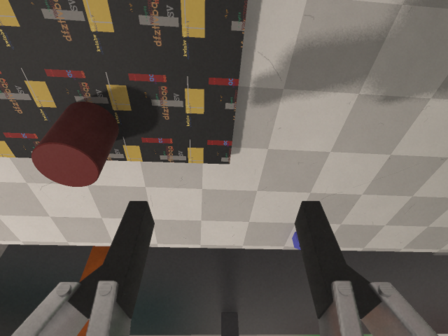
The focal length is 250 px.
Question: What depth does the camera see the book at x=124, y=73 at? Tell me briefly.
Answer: The depth is 0.158 m.

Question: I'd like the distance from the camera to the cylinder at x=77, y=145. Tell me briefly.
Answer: Its depth is about 0.143 m.

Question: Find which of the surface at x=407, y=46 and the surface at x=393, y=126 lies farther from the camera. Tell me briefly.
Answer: The farther one is the surface at x=393, y=126.

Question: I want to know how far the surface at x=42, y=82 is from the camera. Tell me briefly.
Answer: The surface at x=42, y=82 sits about 0.161 m away.

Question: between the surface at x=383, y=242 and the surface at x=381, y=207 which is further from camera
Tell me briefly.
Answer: I think the surface at x=383, y=242.

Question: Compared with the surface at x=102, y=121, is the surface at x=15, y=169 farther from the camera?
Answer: yes

